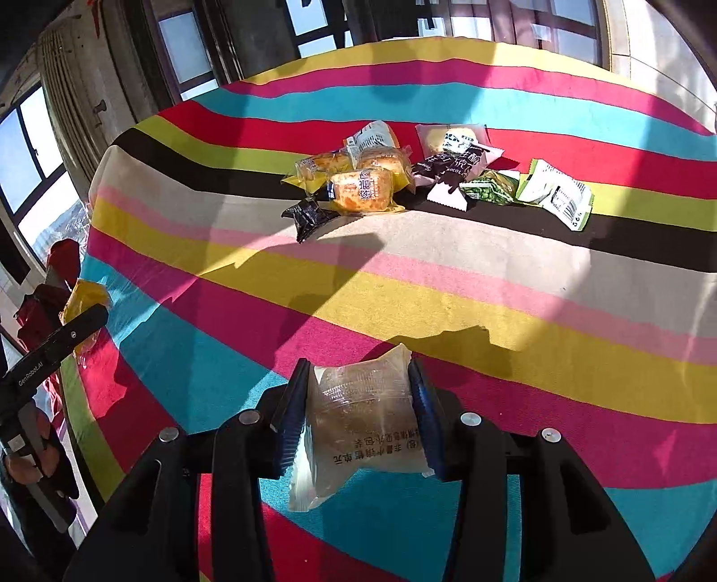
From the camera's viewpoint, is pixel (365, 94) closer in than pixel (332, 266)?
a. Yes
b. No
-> b
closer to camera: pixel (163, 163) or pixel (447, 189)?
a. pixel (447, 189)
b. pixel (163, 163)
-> a
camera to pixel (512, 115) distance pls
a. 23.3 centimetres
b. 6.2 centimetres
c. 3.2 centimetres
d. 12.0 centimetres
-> a
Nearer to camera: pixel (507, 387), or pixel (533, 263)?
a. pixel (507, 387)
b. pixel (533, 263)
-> a
